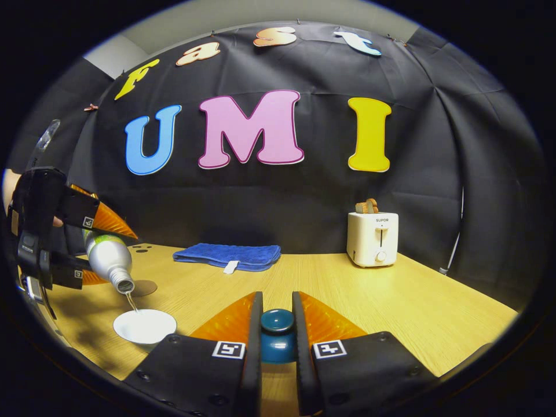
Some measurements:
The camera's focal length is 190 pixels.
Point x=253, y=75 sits 538 mm from the camera.
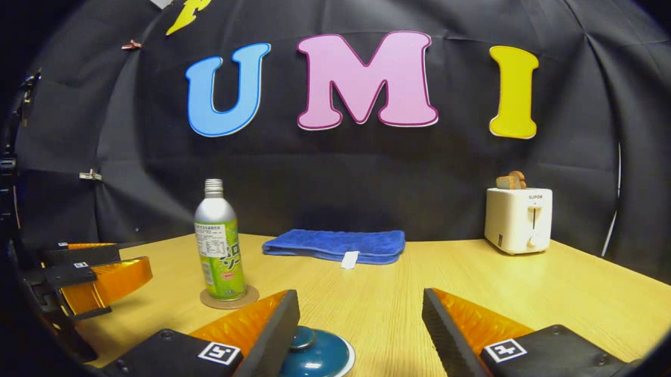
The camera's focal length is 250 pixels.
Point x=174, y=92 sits 672 mm from the camera.
